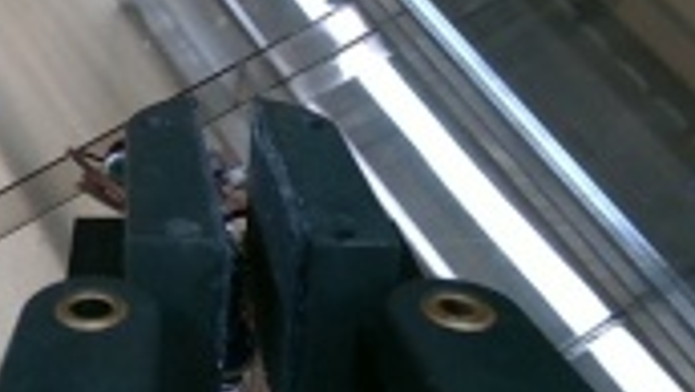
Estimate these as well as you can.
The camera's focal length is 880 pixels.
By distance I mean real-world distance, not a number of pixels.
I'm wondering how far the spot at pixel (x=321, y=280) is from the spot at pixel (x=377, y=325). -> 0.6 cm
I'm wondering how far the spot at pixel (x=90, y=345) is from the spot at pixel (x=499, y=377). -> 3.0 cm
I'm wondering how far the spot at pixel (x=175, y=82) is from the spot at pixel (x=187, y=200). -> 18.1 cm
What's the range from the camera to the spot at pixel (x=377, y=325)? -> 7.9 cm
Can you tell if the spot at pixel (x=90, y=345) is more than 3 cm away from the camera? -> Yes
